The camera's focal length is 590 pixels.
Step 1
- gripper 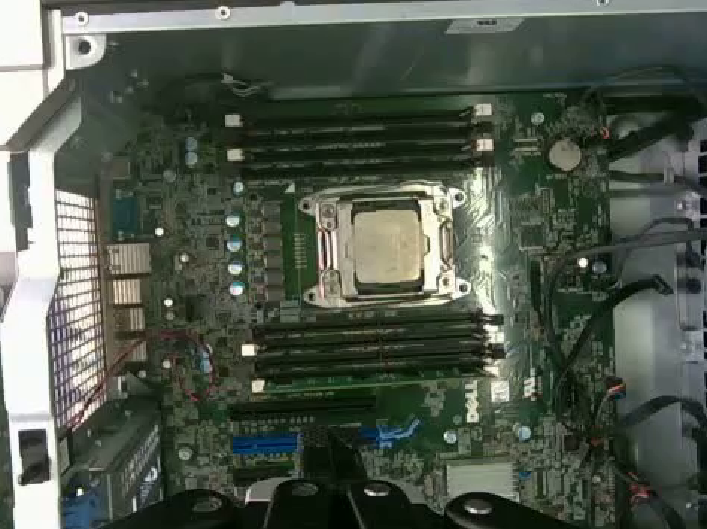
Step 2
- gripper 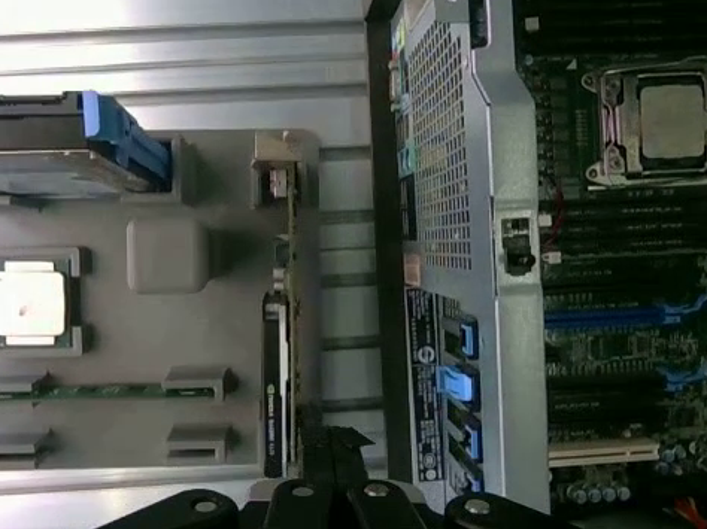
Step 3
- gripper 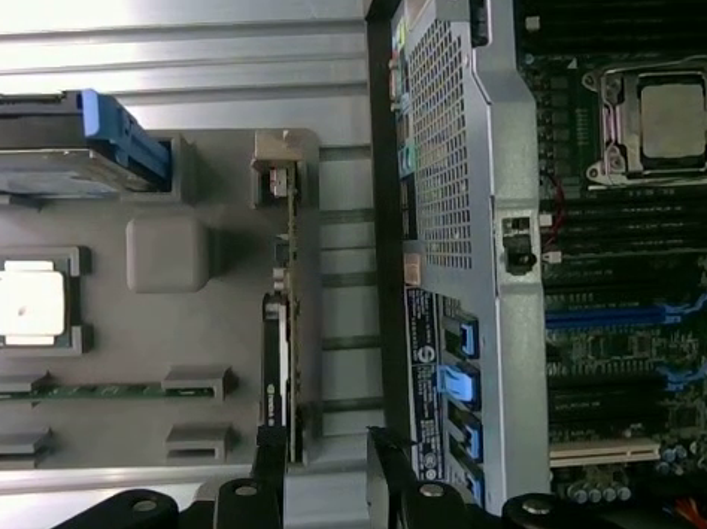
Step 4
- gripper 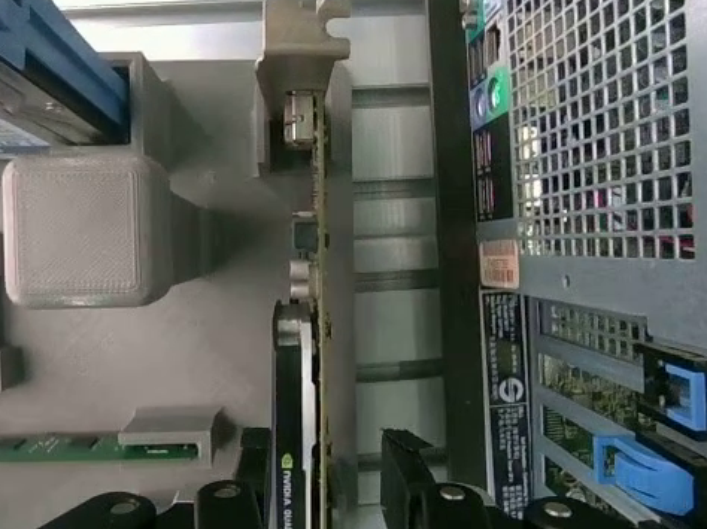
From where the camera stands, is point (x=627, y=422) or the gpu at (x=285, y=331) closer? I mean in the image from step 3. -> the gpu at (x=285, y=331)
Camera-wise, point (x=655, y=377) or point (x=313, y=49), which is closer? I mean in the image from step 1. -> point (x=313, y=49)
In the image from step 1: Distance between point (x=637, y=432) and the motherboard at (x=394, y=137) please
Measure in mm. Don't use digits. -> two hundred fifty millimetres
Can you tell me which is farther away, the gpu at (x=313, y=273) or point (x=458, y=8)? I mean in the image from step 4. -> point (x=458, y=8)
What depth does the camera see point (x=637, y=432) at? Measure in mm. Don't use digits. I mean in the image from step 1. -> three hundred ninety-nine millimetres
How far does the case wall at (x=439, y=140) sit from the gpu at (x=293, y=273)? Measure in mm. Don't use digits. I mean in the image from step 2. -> ninety-five millimetres
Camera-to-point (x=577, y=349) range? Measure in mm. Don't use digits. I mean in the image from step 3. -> three hundred seventy-two millimetres
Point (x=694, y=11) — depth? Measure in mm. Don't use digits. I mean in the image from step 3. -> three hundred seventy-two millimetres
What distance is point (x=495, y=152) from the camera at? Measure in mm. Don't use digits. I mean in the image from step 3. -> two hundred seven millimetres
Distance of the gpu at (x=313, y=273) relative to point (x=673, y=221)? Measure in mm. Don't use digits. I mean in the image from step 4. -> ninety-one millimetres
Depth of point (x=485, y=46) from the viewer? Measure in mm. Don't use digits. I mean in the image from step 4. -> two hundred twenty-four millimetres
